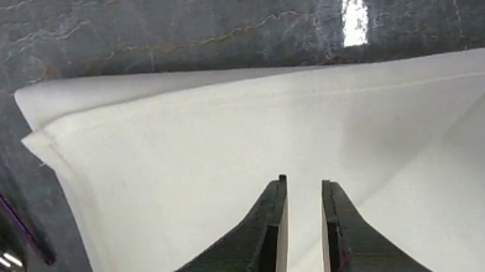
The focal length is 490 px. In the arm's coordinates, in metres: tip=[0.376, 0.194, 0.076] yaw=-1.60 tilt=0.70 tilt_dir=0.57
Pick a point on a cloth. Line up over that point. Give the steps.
Cloth: pixel (162, 158)
Going straight down, the gripper lands at: (365, 138)
Offset right in the image ≈ -0.103 m
Offset up in the image ≈ -0.024 m
Image right, in the arm's axes = (cos(yaw), sin(yaw)) = (cos(-1.60), sin(-1.60)) = (-0.029, -1.000)
Image up, in the arm's axes = (-sin(yaw), cos(yaw)) = (1.000, -0.029)
Move = offset right · image right + offset up · image up = -0.103 · (-0.029, -1.000) + (-0.024) · (1.000, -0.029) = (-0.021, 0.104) m
New position = tip + move = (0.376, 0.194) + (-0.021, 0.104) = (0.355, 0.298) m
Distance to move = √((-0.021)² + 0.104²) = 0.106 m
Lined up before moving (within 0.02 m)? 0.106 ≥ 0.02, so no
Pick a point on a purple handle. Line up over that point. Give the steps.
Purple handle: pixel (38, 245)
Going straight down, the gripper lands at: (365, 138)
Offset right in the image ≈ -0.235 m
Offset up in the image ≈ -0.114 m
Image right, in the arm's axes = (cos(yaw), sin(yaw)) = (cos(-1.60), sin(-1.60)) = (-0.029, -1.000)
Image up, in the arm's axes = (-sin(yaw), cos(yaw)) = (1.000, -0.029)
Move = offset right · image right + offset up · image up = -0.235 · (-0.029, -1.000) + (-0.114) · (1.000, -0.029) = (-0.107, 0.238) m
New position = tip + move = (0.376, 0.194) + (-0.107, 0.238) = (0.269, 0.432) m
Distance to move = √((-0.107)² + 0.238²) = 0.261 m
Lined up before moving (within 0.02 m)? 0.261 ≥ 0.02, so no
